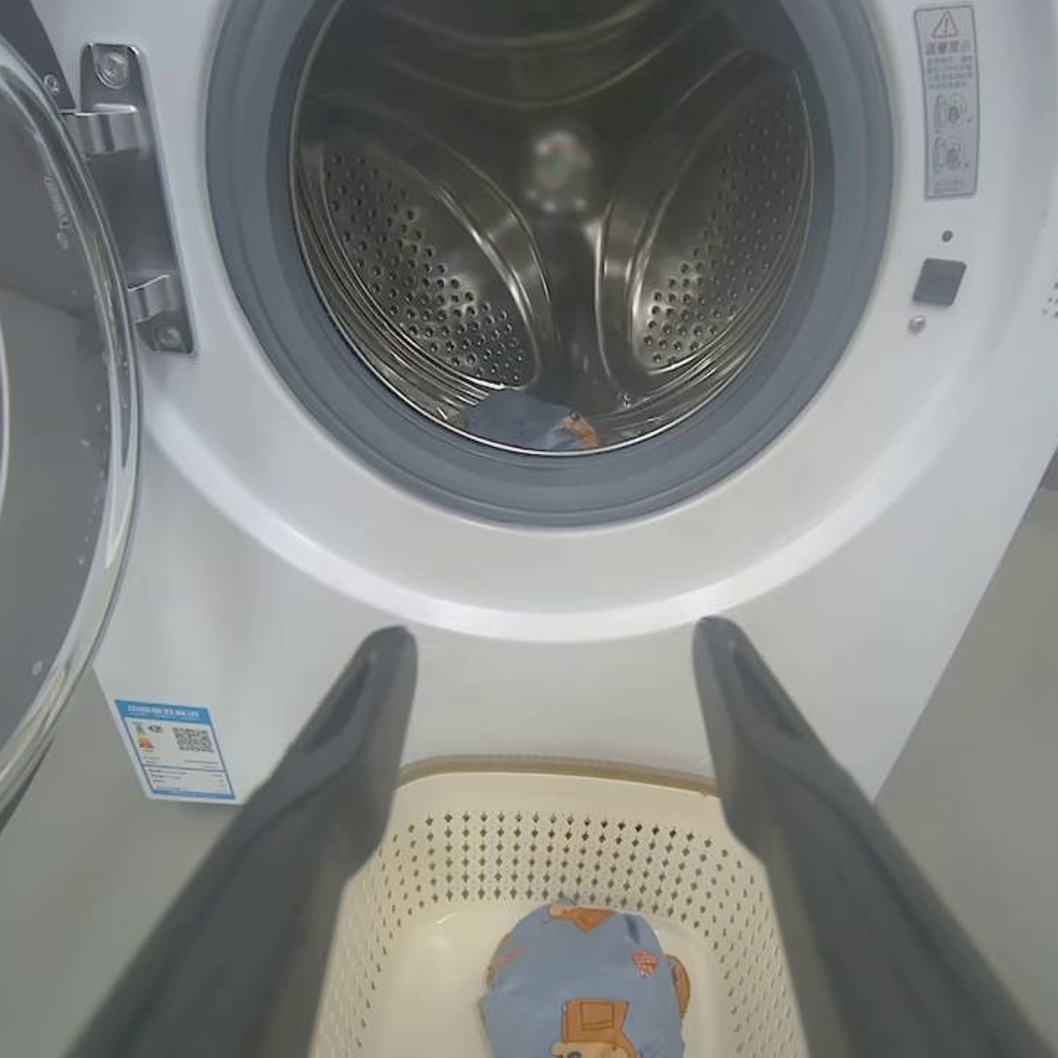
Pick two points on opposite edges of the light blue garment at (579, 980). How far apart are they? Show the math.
Physical size: about 12.2 cm
Endpoints: (490, 980), (681, 980)
Apparent size = 681 - 490 = 191 px
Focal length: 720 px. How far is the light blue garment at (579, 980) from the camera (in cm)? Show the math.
Depth = focal length * physical size / apparent size = 720 * 12.2 / 191 = 46.0 cm
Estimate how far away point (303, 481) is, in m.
0.425
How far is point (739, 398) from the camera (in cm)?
40.7
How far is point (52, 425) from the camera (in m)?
0.239
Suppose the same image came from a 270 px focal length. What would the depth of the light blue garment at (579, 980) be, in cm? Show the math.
Depth = focal length * physical size / apparent size = 270 * 12.2 / 191 = 17.2 cm
